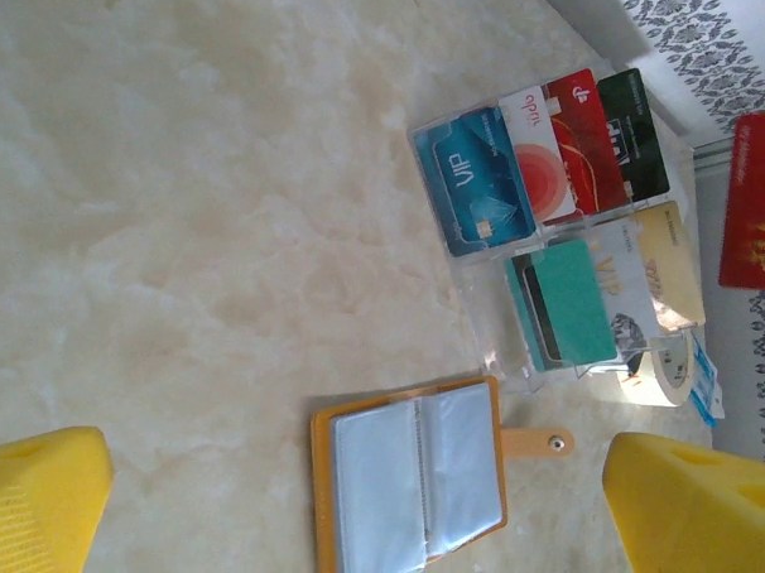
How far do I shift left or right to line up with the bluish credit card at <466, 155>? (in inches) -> Roughly 2.8 in right.
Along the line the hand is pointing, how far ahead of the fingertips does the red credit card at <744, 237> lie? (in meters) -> 0.146 m along the approach axis.
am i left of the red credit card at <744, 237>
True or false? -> True.
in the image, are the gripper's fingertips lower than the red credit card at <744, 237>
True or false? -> True.
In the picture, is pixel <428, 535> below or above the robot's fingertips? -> In the picture, pixel <428, 535> is below the robot's fingertips.
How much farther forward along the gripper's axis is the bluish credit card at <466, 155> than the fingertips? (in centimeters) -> Something like 25.8 cm.
